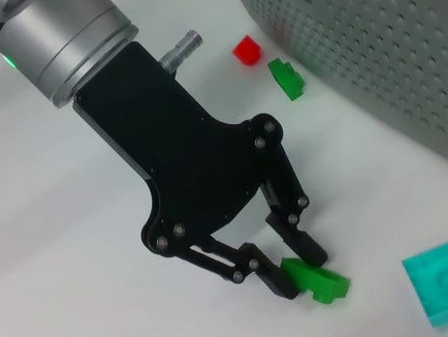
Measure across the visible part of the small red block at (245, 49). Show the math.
Physical size ≈ 2.0 cm
Edge pixels: (238, 42), (257, 61)
Apparent size = √((257 - 238)² + (61 - 42)²) = 27 px
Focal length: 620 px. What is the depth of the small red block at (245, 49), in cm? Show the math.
Depth = focal length · physical size / apparent size = 620 · 2.0 / 27 = 45.9 cm
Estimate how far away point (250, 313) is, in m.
0.330
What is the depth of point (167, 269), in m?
0.379
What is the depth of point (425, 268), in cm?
28.6
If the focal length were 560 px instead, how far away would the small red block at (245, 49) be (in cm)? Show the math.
Depth = focal length · physical size / apparent size = 560 · 2.0 / 27 = 41.5 cm
